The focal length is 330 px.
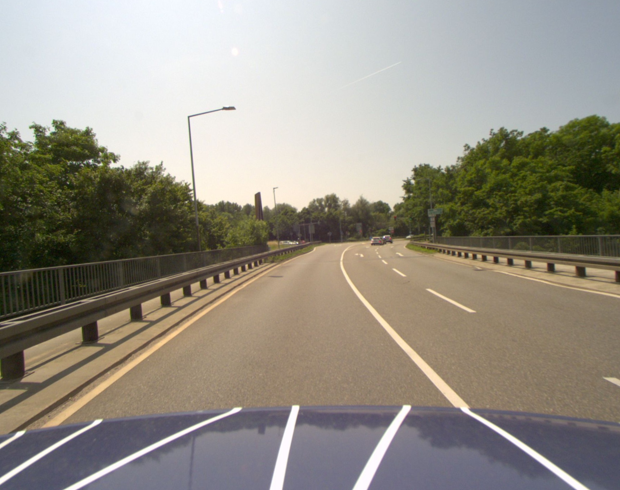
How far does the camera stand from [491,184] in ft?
116

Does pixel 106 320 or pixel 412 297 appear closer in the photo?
pixel 106 320

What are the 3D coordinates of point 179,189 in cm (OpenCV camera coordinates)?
(-814, -344, 1997)

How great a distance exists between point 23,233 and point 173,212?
6.23 m

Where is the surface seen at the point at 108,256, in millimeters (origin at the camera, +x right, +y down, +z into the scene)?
(-9676, 552, 15317)

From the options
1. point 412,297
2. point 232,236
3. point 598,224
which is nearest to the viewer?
point 412,297

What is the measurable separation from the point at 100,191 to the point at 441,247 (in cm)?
2272

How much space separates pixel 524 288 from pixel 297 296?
19.8 feet

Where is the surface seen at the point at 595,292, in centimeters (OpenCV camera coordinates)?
(680, 113, 819)

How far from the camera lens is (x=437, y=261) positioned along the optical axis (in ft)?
58.9

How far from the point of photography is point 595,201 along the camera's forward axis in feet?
100.0

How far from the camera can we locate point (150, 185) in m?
19.8

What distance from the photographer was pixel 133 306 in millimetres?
5603

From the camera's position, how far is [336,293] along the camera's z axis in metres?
9.02

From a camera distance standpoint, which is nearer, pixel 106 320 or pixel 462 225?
pixel 106 320

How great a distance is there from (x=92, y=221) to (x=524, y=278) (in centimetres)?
1748

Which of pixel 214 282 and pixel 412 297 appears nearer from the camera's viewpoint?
pixel 412 297

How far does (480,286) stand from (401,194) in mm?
52779

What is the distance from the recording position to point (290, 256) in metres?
25.8

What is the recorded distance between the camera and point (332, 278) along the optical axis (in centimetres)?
1196

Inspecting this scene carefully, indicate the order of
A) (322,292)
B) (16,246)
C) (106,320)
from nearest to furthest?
(106,320)
(322,292)
(16,246)

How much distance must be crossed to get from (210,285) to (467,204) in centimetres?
3114

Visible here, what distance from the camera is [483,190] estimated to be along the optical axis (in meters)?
35.4
